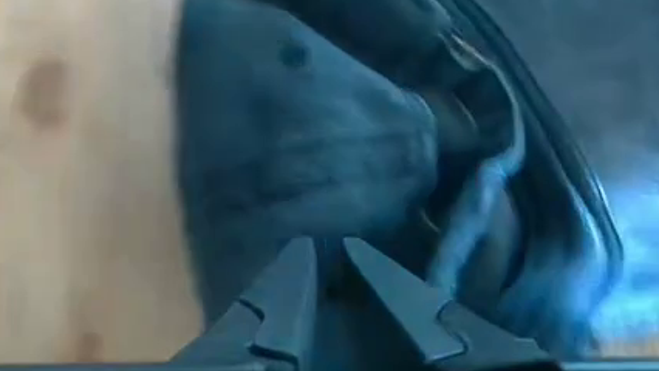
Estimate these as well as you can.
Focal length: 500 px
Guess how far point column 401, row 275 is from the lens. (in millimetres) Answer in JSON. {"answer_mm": 86}
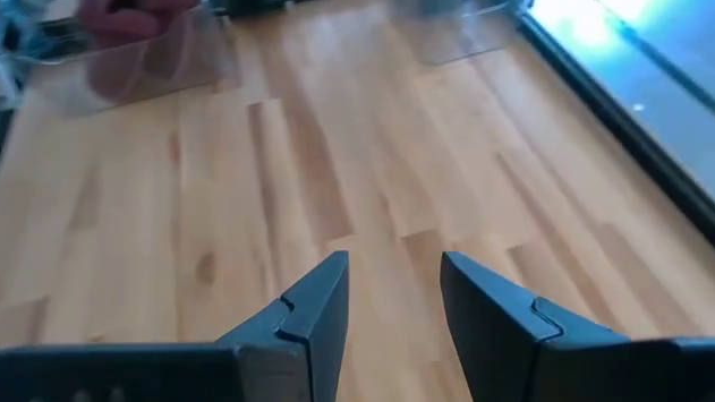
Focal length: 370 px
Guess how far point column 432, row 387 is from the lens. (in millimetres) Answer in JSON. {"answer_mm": 295}
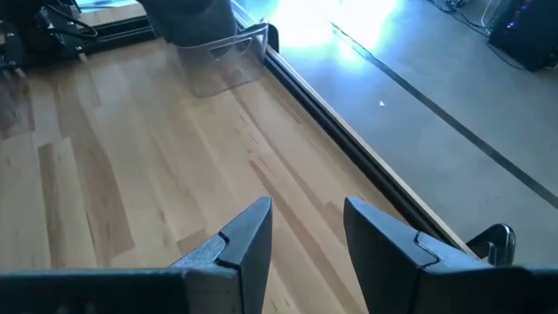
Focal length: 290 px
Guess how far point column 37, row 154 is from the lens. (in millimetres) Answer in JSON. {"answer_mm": 434}
